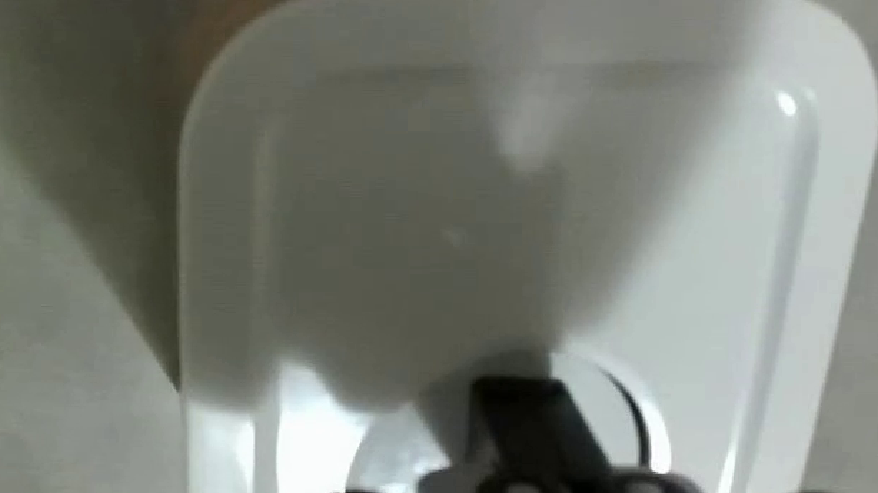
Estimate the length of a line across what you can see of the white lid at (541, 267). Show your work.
Actual size ≈ 10.7 cm
Edges: (179, 279), (853, 258)
Size in pixels = √((853 − 179)² + (279 − 258)²) = 674 px
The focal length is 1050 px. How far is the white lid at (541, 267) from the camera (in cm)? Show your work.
Distance = focal length × actual size / size in pixels = 1050 × 10.7 / 674 = 16.7 cm
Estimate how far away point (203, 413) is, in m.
0.161
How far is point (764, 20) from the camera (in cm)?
15.0
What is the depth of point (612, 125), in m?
0.155
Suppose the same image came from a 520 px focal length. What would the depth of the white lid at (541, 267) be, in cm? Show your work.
Distance = focal length × actual size / size in pixels = 520 × 10.7 / 674 = 8.3 cm
